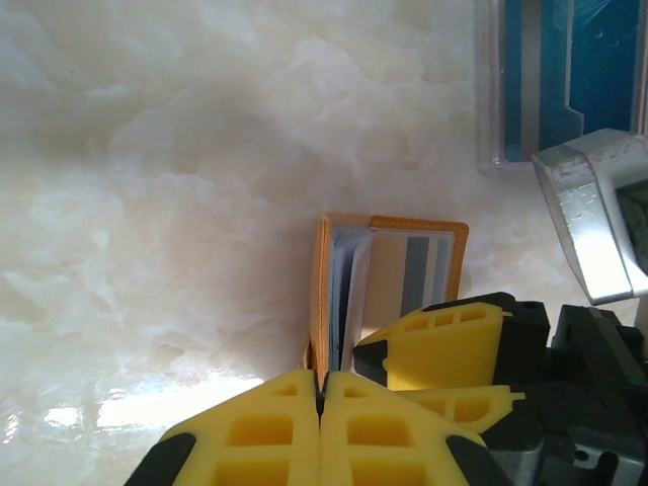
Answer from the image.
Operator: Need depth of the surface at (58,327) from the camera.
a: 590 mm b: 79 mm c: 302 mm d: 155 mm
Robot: d
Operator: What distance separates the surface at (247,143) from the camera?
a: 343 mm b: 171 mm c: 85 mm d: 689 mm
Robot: b
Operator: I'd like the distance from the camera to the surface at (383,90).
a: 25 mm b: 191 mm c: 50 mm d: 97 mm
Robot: b
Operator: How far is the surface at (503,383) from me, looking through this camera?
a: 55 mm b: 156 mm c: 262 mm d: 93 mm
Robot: b
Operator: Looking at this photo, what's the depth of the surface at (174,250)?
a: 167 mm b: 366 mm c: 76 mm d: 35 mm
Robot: a
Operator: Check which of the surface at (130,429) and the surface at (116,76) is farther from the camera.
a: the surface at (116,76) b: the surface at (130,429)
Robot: b
